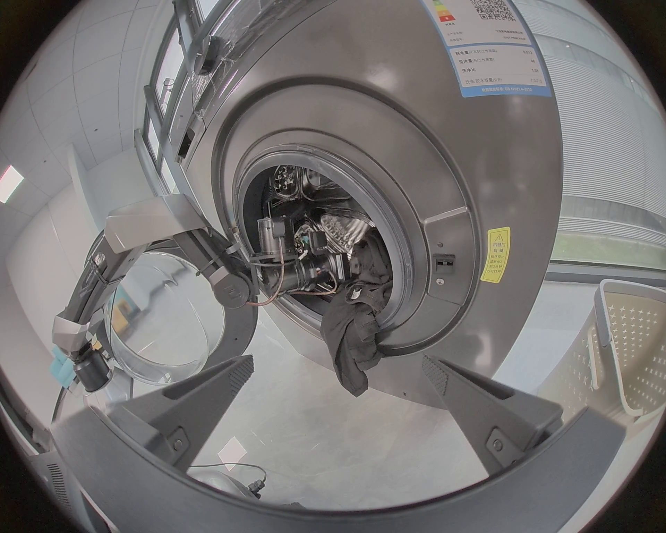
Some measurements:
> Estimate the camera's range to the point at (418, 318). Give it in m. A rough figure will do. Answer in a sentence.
The distance between the lens and the point at (418, 318) is 0.22 m.
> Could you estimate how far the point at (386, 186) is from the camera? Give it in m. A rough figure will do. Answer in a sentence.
Relative to the camera, the point at (386, 186) sits at a depth of 0.15 m.
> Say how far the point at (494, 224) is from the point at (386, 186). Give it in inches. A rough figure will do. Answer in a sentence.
The point at (494, 224) and the point at (386, 186) are 4 in apart.
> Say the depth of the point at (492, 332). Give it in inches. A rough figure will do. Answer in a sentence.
In this image, the depth of the point at (492, 332) is roughly 6 in.
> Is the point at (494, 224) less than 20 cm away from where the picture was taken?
yes
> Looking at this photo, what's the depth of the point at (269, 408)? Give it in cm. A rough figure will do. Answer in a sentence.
Relative to the camera, the point at (269, 408) sits at a depth of 50 cm.
